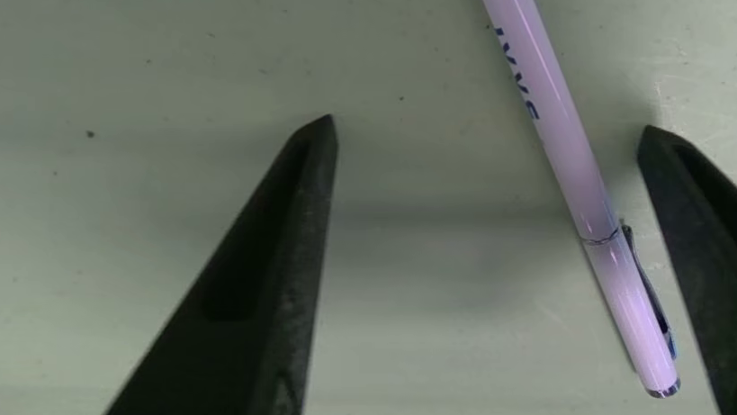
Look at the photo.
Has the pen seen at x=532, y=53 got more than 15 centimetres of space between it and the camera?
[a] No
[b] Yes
[a]

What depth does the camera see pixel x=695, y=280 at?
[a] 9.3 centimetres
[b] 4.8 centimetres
[a]

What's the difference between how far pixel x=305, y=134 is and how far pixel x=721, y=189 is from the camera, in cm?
2.4 centimetres

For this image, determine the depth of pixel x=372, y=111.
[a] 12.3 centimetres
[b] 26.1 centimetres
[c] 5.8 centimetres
[a]

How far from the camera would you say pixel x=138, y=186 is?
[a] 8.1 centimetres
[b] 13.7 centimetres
[b]

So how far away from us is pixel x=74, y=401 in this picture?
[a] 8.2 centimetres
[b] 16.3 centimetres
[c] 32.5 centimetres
[b]

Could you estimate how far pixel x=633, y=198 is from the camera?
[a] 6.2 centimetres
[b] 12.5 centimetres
[b]

